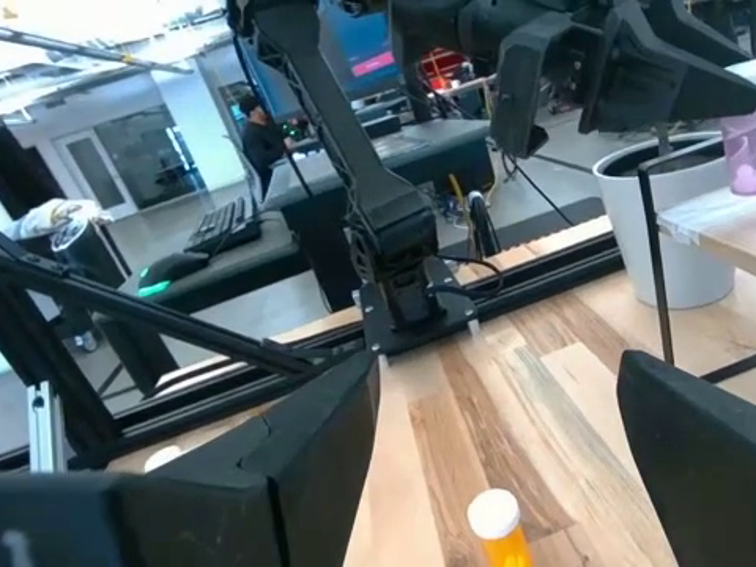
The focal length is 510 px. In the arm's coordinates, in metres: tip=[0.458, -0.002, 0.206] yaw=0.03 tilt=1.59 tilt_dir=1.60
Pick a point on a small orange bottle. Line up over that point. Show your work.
Small orange bottle: pixel (493, 528)
Going straight down, the gripper lands: below the picture
Gap right in the picture: about -0.036 m
Gap up in the picture: about 0.104 m
Picture right, in the arm's axes = (cos(yaw), sin(yaw)) = (cos(0.03), sin(0.03)) = (1.000, 0.030)
Picture up, in the arm's axes = (-sin(yaw), cos(yaw)) = (-0.030, 1.000)
Move = gap right * picture right + gap up * picture up = -0.036 * (1.000, 0.030) + 0.104 * (-0.030, 1.000) = (-0.039, 0.103) m
New position = tip + move = (0.458, -0.002) + (-0.039, 0.103) = (0.419, 0.101) m
Distance to move = sqrt((-0.039)^2 + 0.103^2) = 0.110 m
Lined up already (within 0.02 m)? 0.110 >= 0.02, so no
